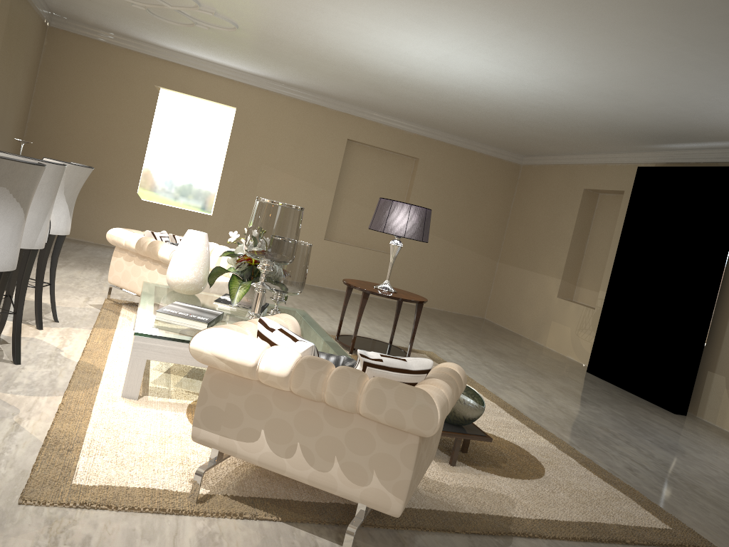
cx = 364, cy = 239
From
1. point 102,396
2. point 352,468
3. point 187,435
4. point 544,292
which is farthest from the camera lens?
point 544,292

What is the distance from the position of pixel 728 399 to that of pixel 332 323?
11.1 feet

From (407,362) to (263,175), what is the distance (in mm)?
6009

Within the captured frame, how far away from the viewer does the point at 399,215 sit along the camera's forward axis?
4642mm

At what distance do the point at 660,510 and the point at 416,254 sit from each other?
5.78 meters

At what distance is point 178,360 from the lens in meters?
2.78

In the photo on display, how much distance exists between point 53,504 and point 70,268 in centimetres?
403

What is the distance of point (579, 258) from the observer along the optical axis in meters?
7.60

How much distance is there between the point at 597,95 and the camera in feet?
16.3

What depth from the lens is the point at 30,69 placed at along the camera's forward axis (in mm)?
6573

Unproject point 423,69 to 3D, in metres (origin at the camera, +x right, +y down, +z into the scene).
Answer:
(0.51, -1.46, 5.42)

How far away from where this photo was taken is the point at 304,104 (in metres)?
7.88

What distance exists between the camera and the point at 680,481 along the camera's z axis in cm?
348

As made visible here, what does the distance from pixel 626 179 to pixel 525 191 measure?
6.40ft

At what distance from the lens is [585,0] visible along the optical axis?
326cm

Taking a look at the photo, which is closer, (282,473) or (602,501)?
(282,473)

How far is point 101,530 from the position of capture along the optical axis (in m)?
1.76

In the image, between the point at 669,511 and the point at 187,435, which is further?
the point at 669,511

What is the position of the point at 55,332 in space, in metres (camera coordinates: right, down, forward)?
(-1.71, 0.52, 3.49)

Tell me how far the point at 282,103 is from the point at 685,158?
4.55 meters

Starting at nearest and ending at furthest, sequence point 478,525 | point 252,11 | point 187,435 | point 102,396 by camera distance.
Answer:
point 478,525, point 187,435, point 102,396, point 252,11

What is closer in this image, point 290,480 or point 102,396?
point 290,480

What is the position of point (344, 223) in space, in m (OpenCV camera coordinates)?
(-0.27, -0.21, 8.35)
